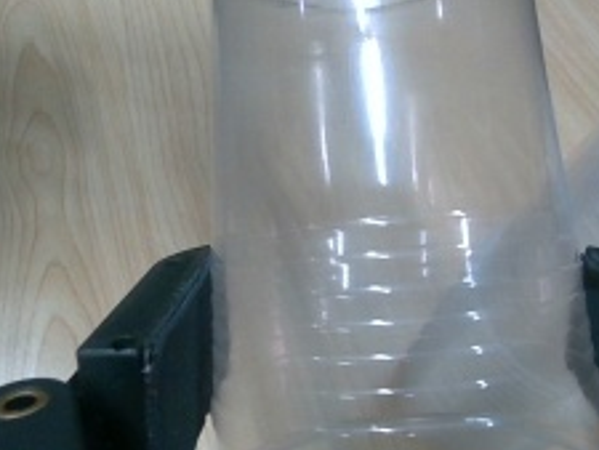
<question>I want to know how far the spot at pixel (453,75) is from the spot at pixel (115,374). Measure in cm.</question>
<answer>8.2 cm.</answer>
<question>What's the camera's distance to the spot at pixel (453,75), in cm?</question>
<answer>11.3 cm.</answer>
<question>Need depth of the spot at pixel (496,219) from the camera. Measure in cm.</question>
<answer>10.7 cm.</answer>
